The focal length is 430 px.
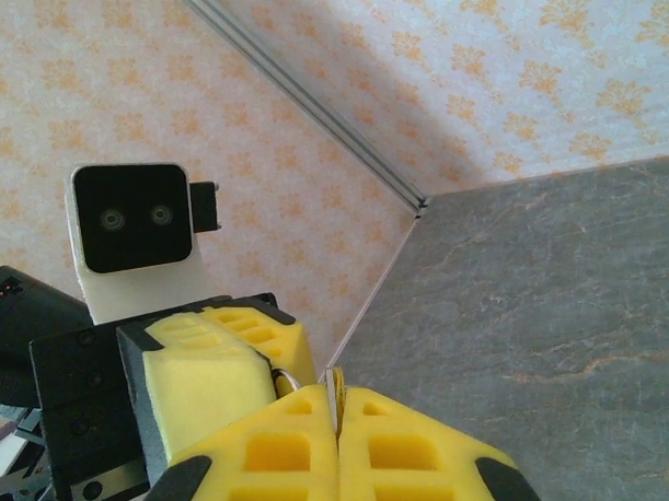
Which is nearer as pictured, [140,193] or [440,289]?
[140,193]

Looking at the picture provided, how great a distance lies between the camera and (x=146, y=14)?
0.733 metres

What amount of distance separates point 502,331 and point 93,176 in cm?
50.1

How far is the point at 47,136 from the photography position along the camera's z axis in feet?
2.231

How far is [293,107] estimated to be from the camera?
0.849 metres

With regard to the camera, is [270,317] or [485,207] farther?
[485,207]

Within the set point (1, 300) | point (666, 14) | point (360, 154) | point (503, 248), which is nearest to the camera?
point (1, 300)

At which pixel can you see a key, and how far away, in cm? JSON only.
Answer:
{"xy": [335, 392], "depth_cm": 8.6}

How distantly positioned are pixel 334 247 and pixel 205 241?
26.1cm

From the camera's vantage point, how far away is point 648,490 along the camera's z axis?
32.9 cm

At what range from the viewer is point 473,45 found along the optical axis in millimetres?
534

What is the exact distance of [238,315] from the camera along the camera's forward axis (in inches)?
5.96

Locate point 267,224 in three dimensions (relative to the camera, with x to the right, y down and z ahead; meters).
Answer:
(-0.129, -0.050, 0.837)

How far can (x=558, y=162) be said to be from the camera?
0.619 meters

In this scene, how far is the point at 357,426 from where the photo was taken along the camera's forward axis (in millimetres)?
73

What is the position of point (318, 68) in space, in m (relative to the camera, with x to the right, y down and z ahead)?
(-0.029, -0.328, 0.767)

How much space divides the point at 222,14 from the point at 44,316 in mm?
719

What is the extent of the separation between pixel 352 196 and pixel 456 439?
0.855 metres
